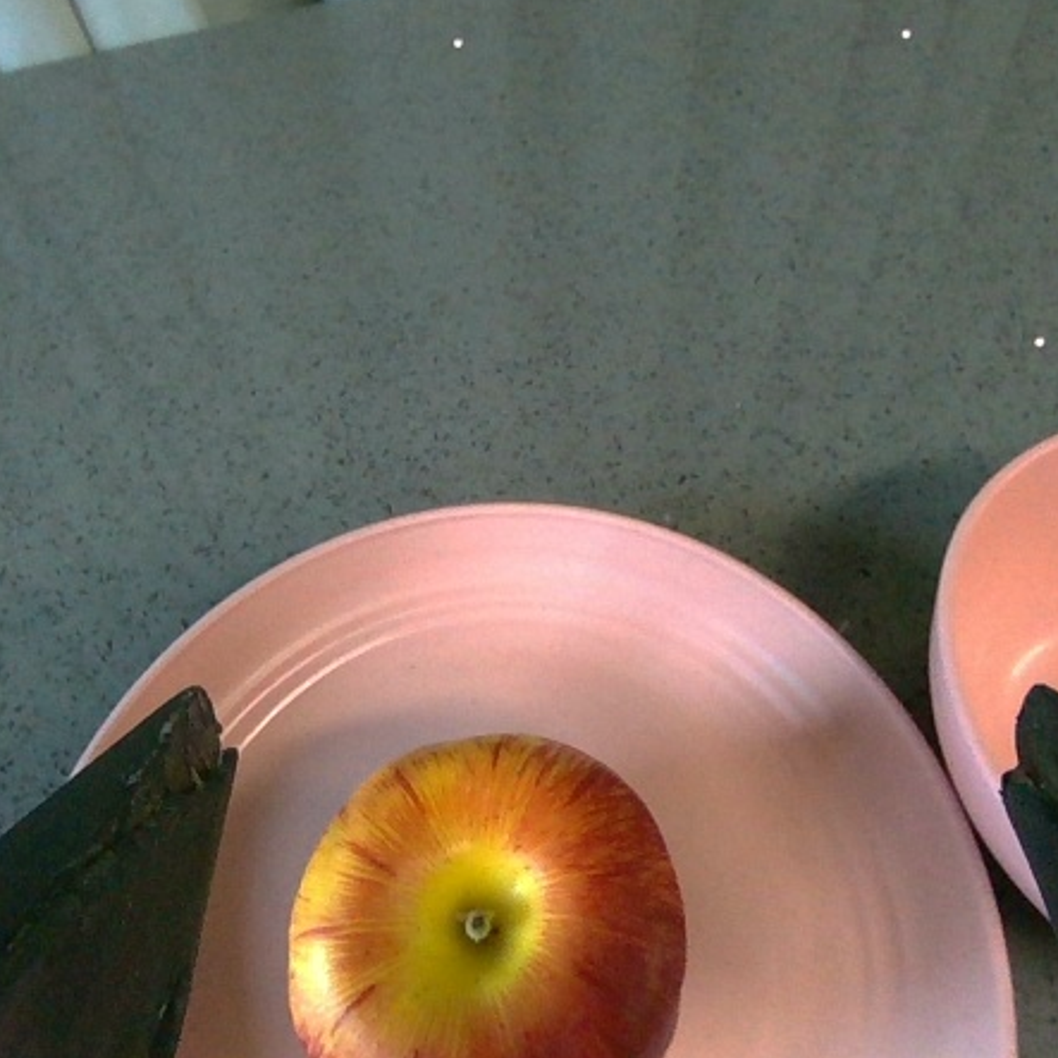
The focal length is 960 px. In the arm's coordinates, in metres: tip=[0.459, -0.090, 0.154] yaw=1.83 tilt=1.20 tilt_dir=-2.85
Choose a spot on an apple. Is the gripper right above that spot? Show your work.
Apple: pixel (490, 911)
Going straight down, the gripper lands at: (583, 889)
Offset right in the picture ≈ -0.014 m
Offset up in the picture ≈ -0.003 m
Picture right, in the arm's axes = (cos(yaw), sin(yaw)) = (cos(1.83), sin(1.83)) = (-0.256, 0.967)
Picture up, in the arm's axes = (-sin(yaw), cos(yaw)) = (-0.967, -0.256)
Move = offset right × picture right + offset up × picture up = -0.014 × (-0.256, 0.967) + (-0.003) × (-0.967, -0.256) = (0.006, -0.013) m
Target = tip + move = (0.459, -0.090) + (0.006, -0.013) = (0.465, -0.103) m
Distance to move = √(0.006² + (-0.013)²) = 0.014 m
Lined up (within 0.02 m)? 0.014 < 0.02, so yes
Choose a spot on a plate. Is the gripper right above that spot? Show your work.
Plate: pixel (600, 631)
Going straight down, the gripper lands at: (583, 889)
Offset right in the picture ≈ 0.008 m
Offset up in the picture ≈ 0.078 m
Picture right, in the arm's axes = (cos(yaw), sin(yaw)) = (cos(1.83), sin(1.83)) = (-0.256, 0.967)
Picture up, in the arm's axes = (-sin(yaw), cos(yaw)) = (-0.967, -0.256)
Move = offset right × picture right + offset up × picture up = 0.008 × (-0.256, 0.967) + 0.078 × (-0.967, -0.256) = (-0.077, -0.012) m
Target = tip + move = (0.459, -0.090) + (-0.077, -0.012) = (0.382, -0.102) m
Distance to move = √((-0.077)² + (-0.012)²) = 0.078 m
Lined up (within 0.02 m)? 0.078 ≥ 0.02, so no
